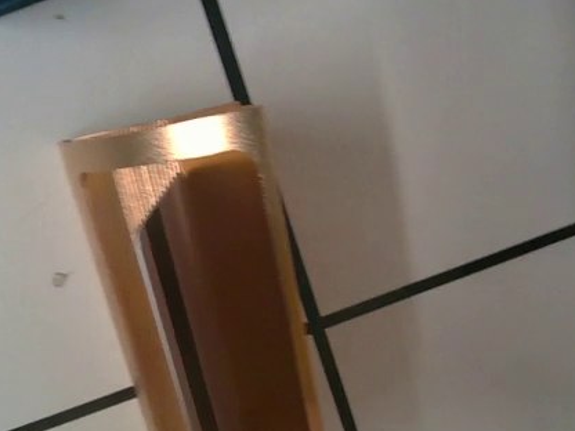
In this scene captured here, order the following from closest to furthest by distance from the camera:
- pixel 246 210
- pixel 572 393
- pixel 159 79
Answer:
pixel 246 210 → pixel 159 79 → pixel 572 393

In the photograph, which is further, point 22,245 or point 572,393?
point 572,393

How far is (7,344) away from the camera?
135mm

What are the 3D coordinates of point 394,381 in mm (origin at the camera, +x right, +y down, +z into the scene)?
(31, 49, 159)

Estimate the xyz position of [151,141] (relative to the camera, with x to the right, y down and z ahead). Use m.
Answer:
(-0.024, -0.013, 0.095)

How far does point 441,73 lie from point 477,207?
37 mm

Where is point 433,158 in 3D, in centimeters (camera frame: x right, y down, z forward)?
(3.7, -1.4, 14.7)

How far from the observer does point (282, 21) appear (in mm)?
132

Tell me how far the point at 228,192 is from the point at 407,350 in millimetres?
81

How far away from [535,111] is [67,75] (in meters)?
0.117

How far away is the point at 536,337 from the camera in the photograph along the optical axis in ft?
0.542

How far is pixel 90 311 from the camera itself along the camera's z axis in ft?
0.451

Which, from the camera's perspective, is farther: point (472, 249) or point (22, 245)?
point (472, 249)

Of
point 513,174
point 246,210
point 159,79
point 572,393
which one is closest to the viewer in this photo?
point 246,210

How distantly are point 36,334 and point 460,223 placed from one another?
0.385 ft

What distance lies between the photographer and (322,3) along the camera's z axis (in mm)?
133

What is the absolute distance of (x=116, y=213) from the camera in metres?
0.115

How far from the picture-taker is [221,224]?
11.1 cm

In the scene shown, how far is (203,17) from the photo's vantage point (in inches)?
5.06

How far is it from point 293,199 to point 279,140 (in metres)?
0.015

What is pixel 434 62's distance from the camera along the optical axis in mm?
142

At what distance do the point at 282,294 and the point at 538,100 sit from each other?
0.286 feet

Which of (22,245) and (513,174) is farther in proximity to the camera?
(513,174)
